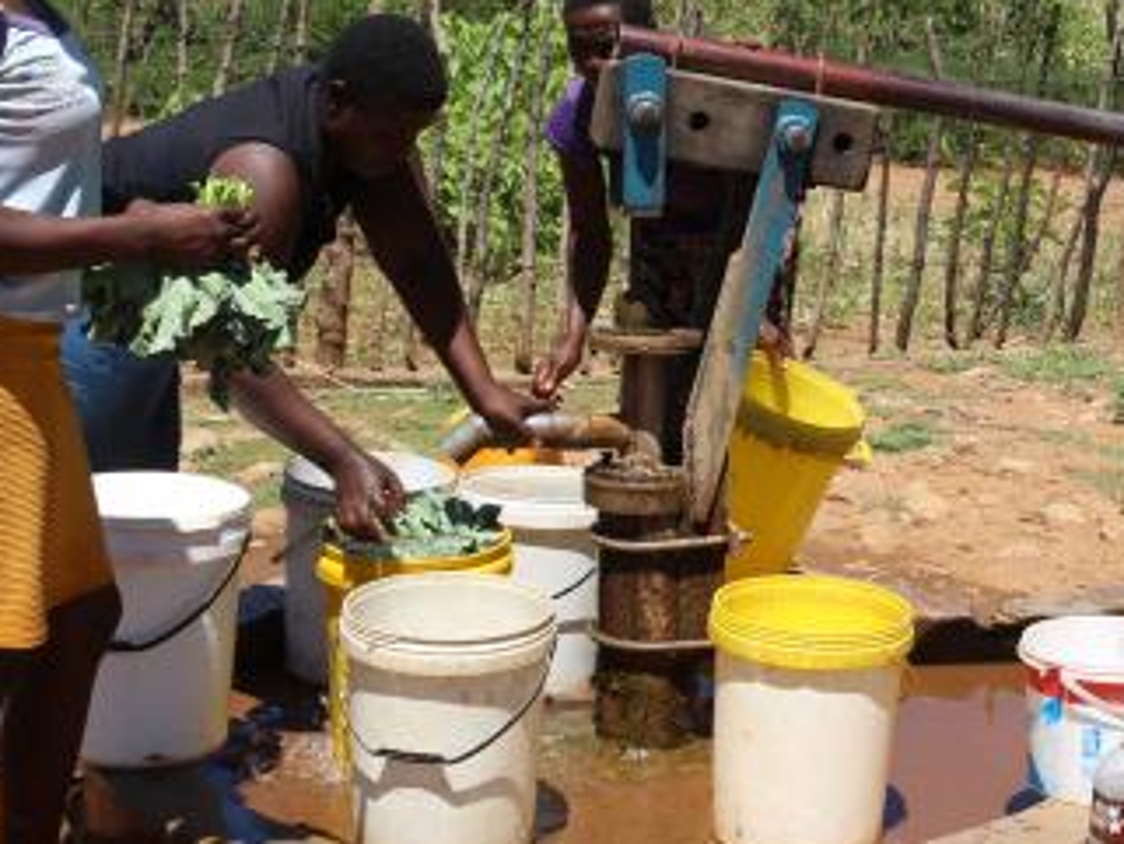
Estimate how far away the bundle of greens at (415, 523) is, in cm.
319.1
